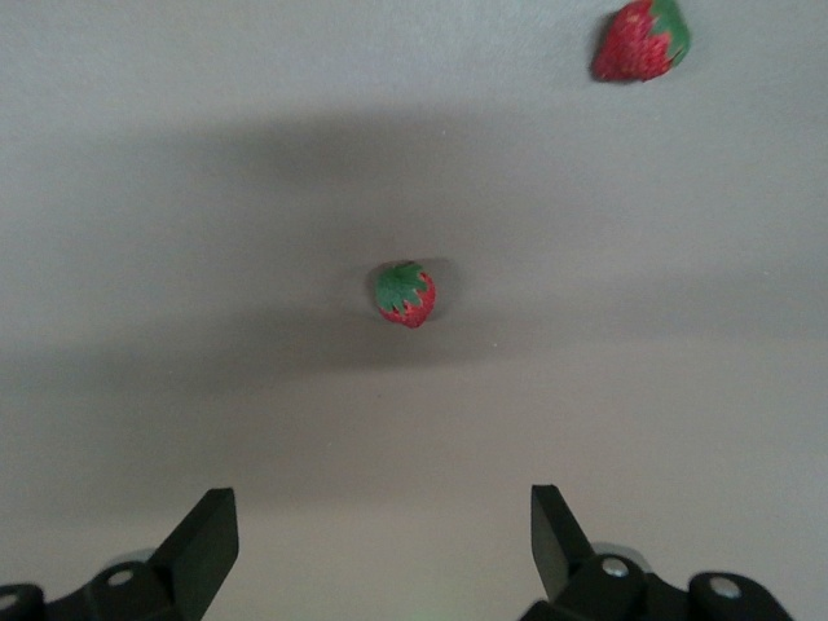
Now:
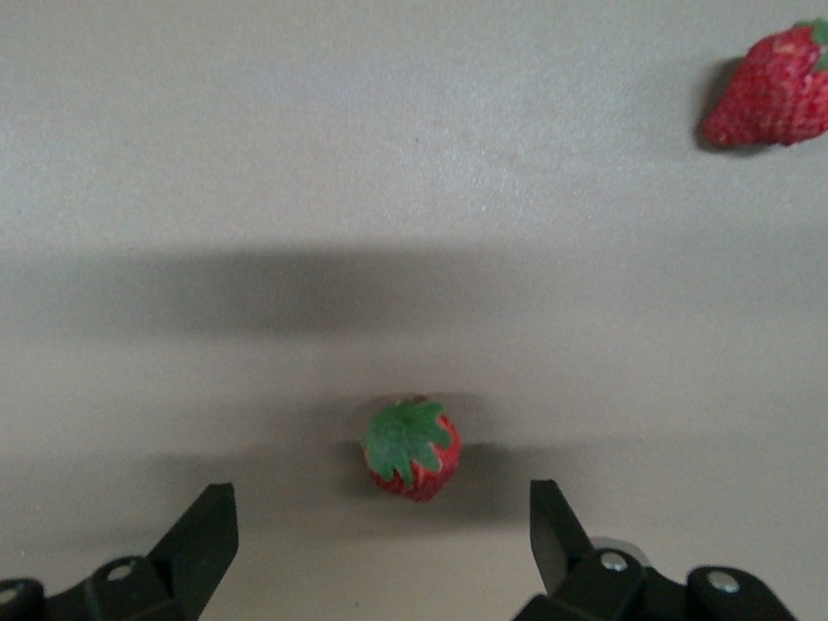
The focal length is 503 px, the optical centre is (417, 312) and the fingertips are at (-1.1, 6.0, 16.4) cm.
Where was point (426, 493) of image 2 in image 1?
[415, 321]
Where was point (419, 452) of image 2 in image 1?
[407, 295]
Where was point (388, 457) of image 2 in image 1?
[388, 299]
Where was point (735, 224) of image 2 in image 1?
[615, 132]
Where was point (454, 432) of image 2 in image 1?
[431, 282]
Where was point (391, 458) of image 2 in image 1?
[390, 299]
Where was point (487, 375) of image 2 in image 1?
[453, 247]
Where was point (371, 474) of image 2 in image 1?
[379, 308]
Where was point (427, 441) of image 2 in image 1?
[412, 288]
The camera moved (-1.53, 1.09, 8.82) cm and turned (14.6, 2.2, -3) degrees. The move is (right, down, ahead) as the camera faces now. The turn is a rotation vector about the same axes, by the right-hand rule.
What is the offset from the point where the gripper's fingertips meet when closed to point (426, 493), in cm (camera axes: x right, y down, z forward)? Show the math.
In image 1: (415, 321)
Lens distortion: small
Corrected for the turn = (415, 321) rotated by (-14.6, -2.2, 3) degrees = (391, 452)
Disparity in y = 452 − 493 = -41 px
Pixels from centre = 452 − 312 = 140 px
Depth = (focal length × move down − pixels from centre × move ahead) / disparity = (503 × 1.09 − 140 × 8.82) / (-41) = (548.27 − 1234.8) / (-41) = -686.53 / (-41) = 16.7 cm
Right of the camera = (x − centre x) × depth / focal length = (426 − 417) × 16.7 / 503 = 0.3 cm
Down from the camera = (y − centre y) × depth / focal length = (493 − 312) × 16.7 / 503 = 6.0 cm
Offset = (right, down, depth) − fingertips = (0.3, 6.0, 16.7) − (-1.1, 6.0, 16.4) = (1.4, 0.0, 0.3) cm
If I closed now, would that point be between the fingertips? yes
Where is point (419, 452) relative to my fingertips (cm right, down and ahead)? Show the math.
In image 1: (407, 295)
Lens distortion: small
Corrected for the turn = (407, 295) rotated by (-14.6, -2.2, 3) degrees = (385, 424)
Disparity in x = 385 − 419 = -34 px
Pixels from centre = 385 − 417 = -32 px
Depth = (focal length × move right − pixels from centre × move ahead) / disparity = (503 × (-1.53) − (-32) × 8.82) / (-34) = (-769.59 − (-282.24)) / (-34) = -487.35 / (-34) = 14.3 cm
Right of the camera = (x − centre x) × depth / focal length = (419 − 417) × 14.3 / 503 = 0.1 cm
Down from the camera = (y − centre y) × depth / focal length = (452 − 312) × 14.3 / 503 = 4.0 cm
Offset = (right, down, depth) − fingertips = (0.1, 4.0, 14.3) − (-1.1, 6.0, 16.4) = (1.2, -2.0, -2.1) cm
If I closed now, would that point be between the fingertips? no
